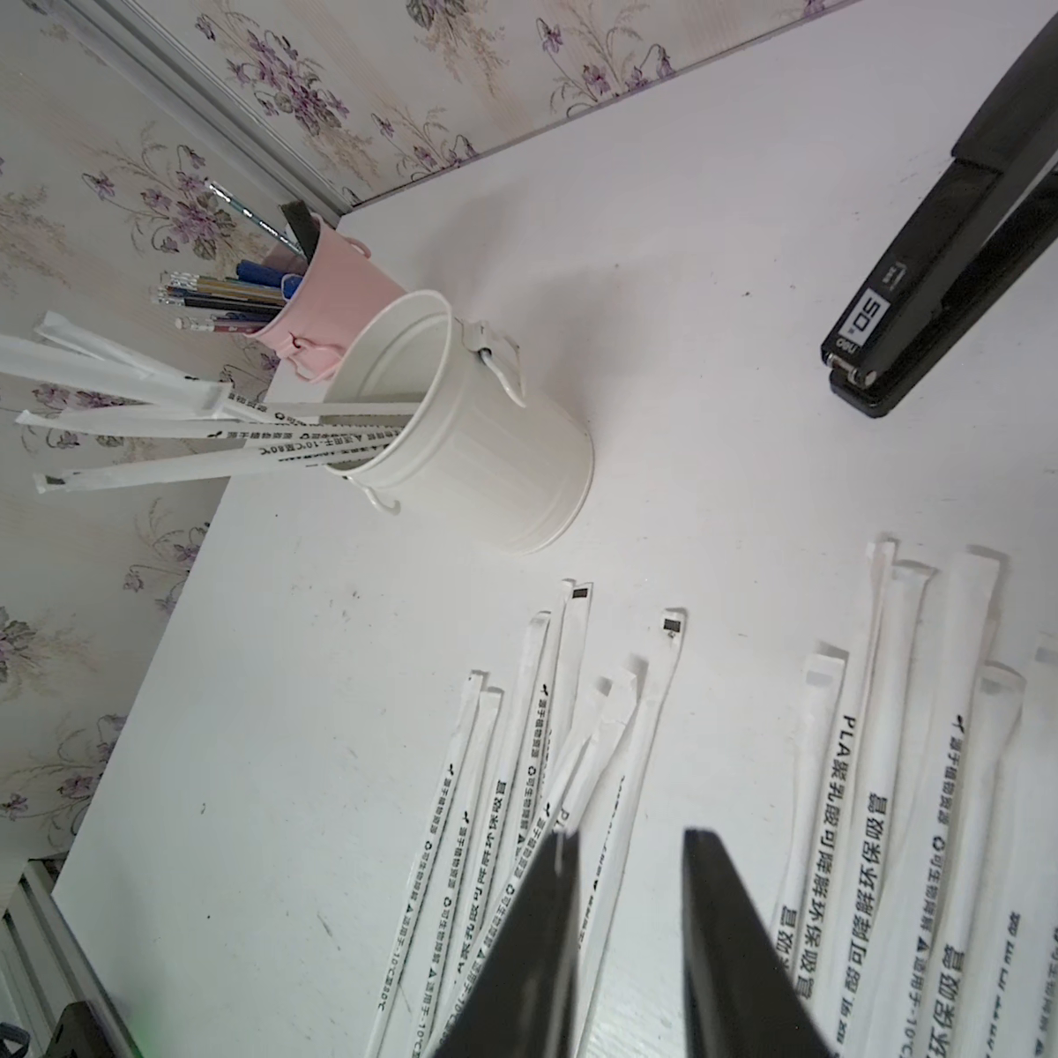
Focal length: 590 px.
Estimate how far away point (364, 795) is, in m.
0.361
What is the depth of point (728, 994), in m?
0.064
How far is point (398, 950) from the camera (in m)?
0.305
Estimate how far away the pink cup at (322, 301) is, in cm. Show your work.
Real span ≈ 9.4 cm
Opposite edges: (278, 353), (368, 249)
Span in the image = √((368 − 278)² + (353 − 249)²) = 138 px
Distance = focal length × real span ÷ span in the image = 590 × 9.4 ÷ 138 = 40.2 cm
